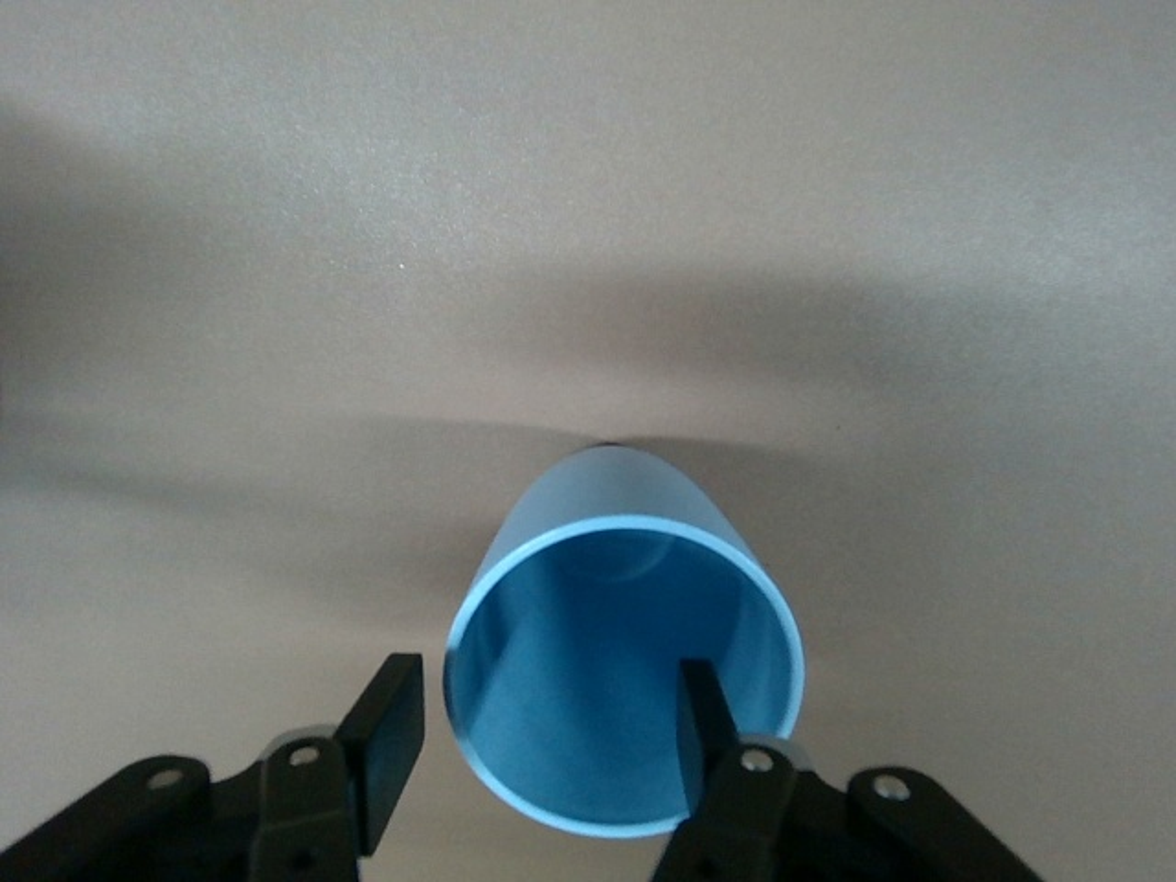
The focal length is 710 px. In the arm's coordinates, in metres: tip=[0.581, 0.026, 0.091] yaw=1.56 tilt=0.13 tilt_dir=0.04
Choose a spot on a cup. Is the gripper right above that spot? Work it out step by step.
Cup: at (616, 554)
Where the gripper would land: (562, 575)
Offset right in the image ≈ 0.020 m
Offset up in the image ≈ 0.004 m
Image right, in the arm's axes = (cos(yaw), sin(yaw)) = (cos(1.56), sin(1.56)) = (0.011, 1.000)
Image up, in the arm's axes = (-sin(yaw), cos(yaw)) = (-1.000, 0.011)
Move = offset right × image right + offset up × image up = 0.020 × (0.011, 1.000) + 0.004 × (-1.000, 0.011) = (-0.004, 0.020) m
New position = tip + move = (0.581, 0.026) + (-0.004, 0.020) = (0.577, 0.046) m
Length of the move = √((-0.004)² + 0.020²) = 0.02040 m
Lined up (within 0.02 m)? 0.02040 ≥ 0.02, so no
